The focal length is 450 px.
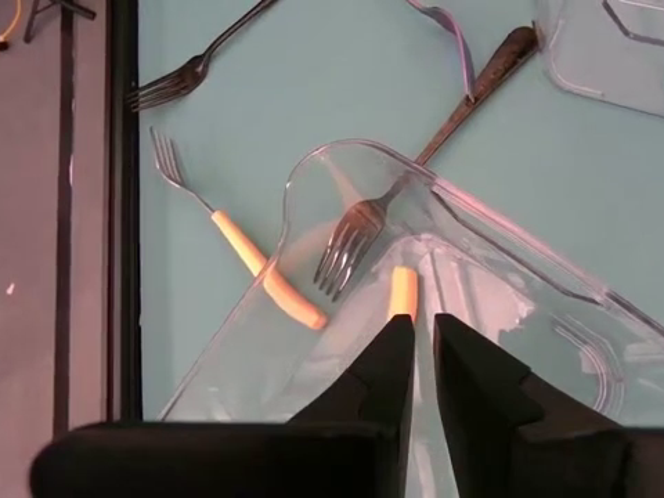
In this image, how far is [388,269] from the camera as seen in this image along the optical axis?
0.884 ft

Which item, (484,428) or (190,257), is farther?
(190,257)

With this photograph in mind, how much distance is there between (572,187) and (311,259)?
0.16 m

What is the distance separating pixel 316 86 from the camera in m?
0.32

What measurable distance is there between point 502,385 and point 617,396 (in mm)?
189

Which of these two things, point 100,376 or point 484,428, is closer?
point 484,428

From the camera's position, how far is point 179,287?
33.6 cm

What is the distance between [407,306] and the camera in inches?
9.69

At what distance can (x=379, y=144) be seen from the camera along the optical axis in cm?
27.9

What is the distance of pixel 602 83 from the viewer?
0.23 m

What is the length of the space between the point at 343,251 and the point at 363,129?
0.08 metres

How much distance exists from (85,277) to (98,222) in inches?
1.84

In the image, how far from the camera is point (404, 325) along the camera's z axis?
9.6cm

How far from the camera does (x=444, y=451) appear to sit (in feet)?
0.78

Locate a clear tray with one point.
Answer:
[513,299]

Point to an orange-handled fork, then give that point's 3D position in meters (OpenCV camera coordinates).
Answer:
(244,256), at (-0.056, 0.005, 0.299)

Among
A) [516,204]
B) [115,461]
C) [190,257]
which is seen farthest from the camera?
[190,257]

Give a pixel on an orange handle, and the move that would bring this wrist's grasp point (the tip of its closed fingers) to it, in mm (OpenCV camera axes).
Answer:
(404, 289), offset (19, 2, 139)

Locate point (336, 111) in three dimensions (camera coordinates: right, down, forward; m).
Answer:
(0.004, -0.093, 0.306)

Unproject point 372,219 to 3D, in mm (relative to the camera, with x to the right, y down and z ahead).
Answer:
(25, -18, 265)
